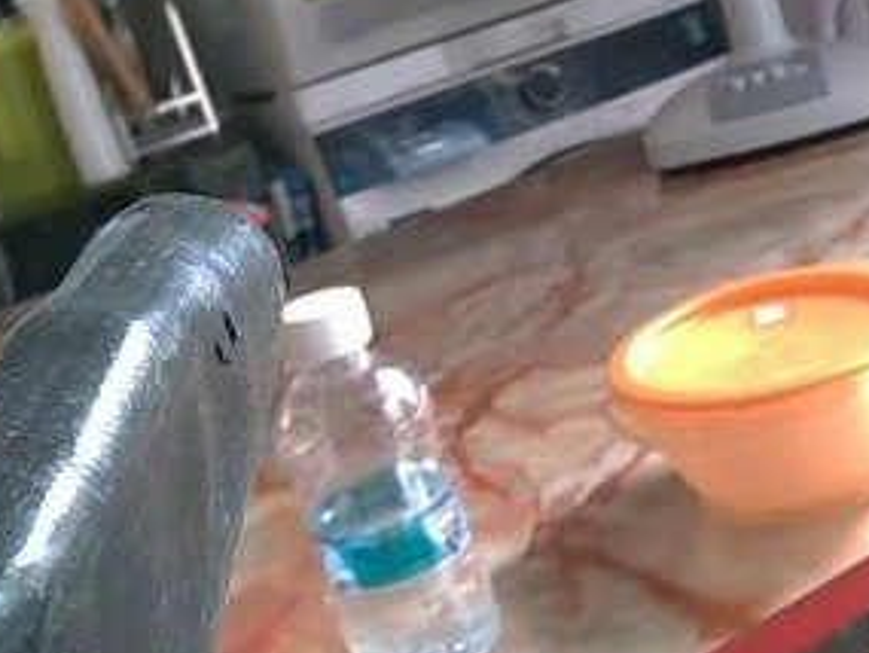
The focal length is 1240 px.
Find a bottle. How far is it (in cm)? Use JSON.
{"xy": [388, 505], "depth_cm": 41.4}
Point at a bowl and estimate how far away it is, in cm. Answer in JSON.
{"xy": [776, 389], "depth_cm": 42.8}
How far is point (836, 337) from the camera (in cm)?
48.2
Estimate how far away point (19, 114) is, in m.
1.433
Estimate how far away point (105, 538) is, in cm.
6.4
